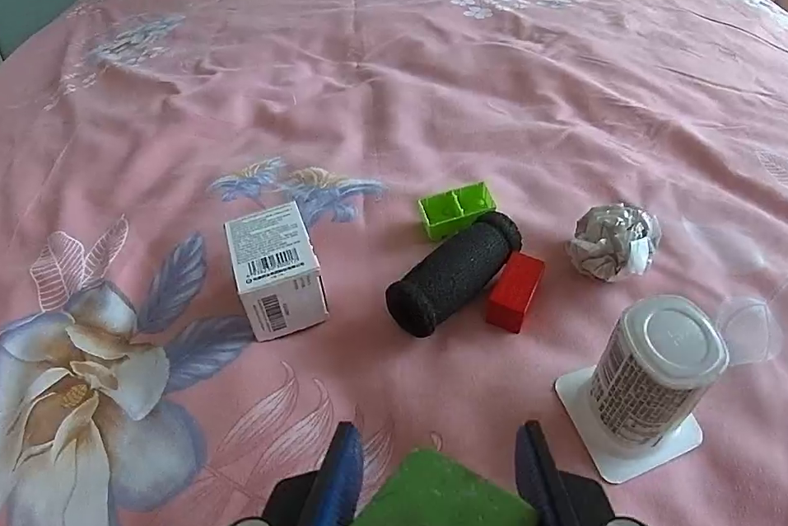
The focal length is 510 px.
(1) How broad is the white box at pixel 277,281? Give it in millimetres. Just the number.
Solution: 43
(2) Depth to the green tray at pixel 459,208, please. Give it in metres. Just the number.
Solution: 0.30
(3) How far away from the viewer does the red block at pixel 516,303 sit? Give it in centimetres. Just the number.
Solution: 26
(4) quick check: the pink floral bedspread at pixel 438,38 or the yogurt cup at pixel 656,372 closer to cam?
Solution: yogurt cup
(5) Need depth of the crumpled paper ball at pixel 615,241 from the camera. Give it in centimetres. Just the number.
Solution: 27
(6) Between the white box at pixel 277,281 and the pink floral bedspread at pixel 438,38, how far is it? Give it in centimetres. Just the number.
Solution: 41
